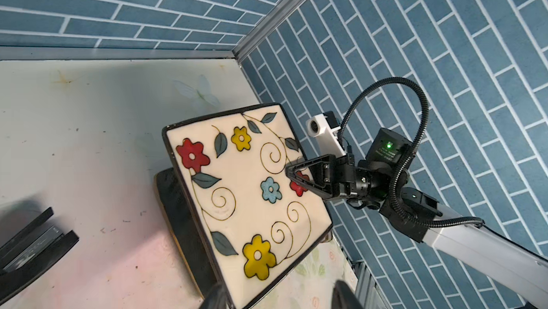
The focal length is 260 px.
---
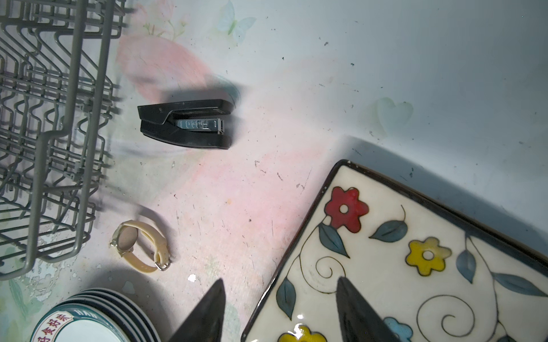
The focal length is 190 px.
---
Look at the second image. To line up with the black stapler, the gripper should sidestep left.
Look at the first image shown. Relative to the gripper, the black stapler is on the left.
